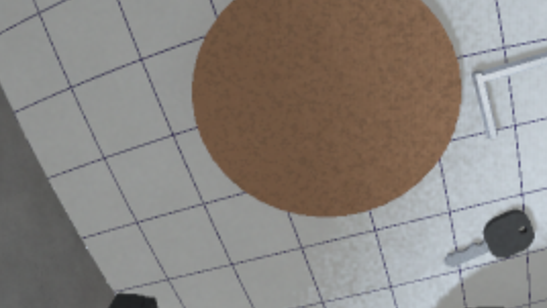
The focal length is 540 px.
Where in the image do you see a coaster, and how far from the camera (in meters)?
[327, 90], 0.194 meters

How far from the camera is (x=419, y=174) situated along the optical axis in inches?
8.07

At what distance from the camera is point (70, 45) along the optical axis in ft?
0.647

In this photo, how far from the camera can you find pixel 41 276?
1.552 feet

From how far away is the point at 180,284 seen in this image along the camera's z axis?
24.3 cm

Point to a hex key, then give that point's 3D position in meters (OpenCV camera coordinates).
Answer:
[537, 62], at (0.097, -0.037, 0.181)
